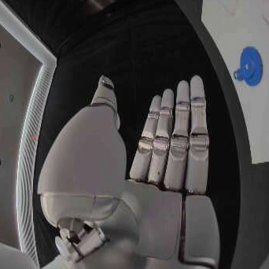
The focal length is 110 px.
**Question:** State how much farther from the camera pixel [48, 142] is than pixel [137, 113].
**Answer:** Pixel [48, 142] is farther by 29.8 cm.

**Question:** Identify whichever of pixel [112, 42] and pixel [216, 152] lies farther from the camera.
**Answer:** Pixel [112, 42] is the more distant one.

**Question:** Determine whether pixel [145, 35] is positioned at a distance of less than 130 cm from the camera.
**Answer:** yes

**Question:** Compute the depth of pixel [69, 58] in camera coordinates.
**Answer:** Somewhere near 112.7 cm.

**Question:** how about pixel [87, 56], is it farther than 200 cm from the camera
**Answer:** no

